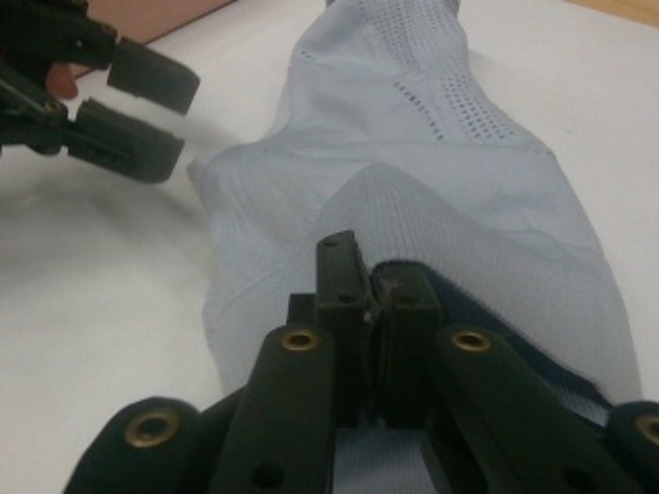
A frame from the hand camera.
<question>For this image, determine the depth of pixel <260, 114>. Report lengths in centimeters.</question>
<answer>30.3 centimeters.</answer>
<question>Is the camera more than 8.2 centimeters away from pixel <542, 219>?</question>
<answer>Yes.</answer>
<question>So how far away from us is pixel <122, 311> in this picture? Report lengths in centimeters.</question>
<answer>21.6 centimeters.</answer>
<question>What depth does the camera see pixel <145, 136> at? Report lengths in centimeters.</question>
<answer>19.3 centimeters.</answer>
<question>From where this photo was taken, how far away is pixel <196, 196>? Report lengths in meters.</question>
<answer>0.260 meters.</answer>
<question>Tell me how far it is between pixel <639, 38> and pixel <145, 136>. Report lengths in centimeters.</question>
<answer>35.6 centimeters.</answer>
